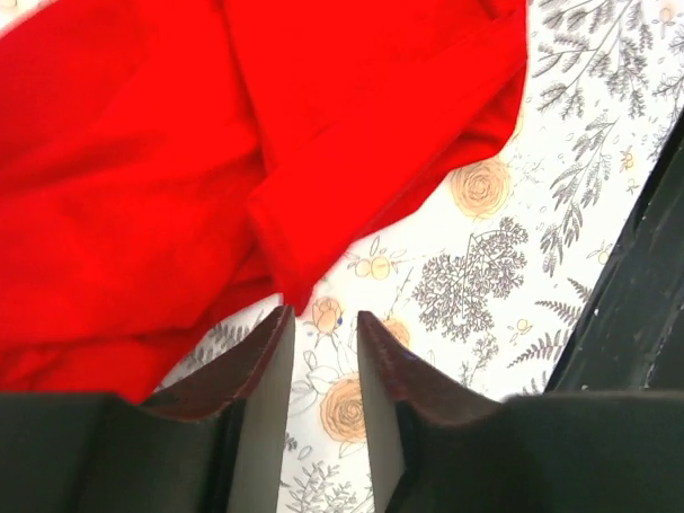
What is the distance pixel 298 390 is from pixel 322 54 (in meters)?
0.164

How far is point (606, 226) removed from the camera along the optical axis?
289 millimetres

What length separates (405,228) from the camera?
0.808 ft

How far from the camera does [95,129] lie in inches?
6.66

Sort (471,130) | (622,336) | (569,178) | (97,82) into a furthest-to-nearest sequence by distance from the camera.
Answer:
(622,336) > (569,178) > (471,130) > (97,82)

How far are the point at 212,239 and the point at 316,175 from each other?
0.169ft

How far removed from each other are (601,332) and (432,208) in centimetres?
15.1

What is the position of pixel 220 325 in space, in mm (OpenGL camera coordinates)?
(-61, -35, -220)

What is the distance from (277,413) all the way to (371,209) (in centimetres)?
9.9

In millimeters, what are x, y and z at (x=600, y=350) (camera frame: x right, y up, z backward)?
(172, -62, -296)

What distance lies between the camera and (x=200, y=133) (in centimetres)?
17.6

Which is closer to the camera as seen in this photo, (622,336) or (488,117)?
(488,117)

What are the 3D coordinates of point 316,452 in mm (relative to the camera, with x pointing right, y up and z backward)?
(-14, -108, -241)

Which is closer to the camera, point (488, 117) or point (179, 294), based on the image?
point (179, 294)

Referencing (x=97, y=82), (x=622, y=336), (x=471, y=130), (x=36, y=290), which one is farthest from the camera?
(x=622, y=336)

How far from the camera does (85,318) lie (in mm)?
165

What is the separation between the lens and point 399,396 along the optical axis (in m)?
0.076

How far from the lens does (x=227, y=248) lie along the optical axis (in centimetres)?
18.7

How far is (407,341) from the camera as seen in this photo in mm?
252

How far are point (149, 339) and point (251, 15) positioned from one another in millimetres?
139

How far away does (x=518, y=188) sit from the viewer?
0.267m

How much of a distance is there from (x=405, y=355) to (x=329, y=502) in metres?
0.187
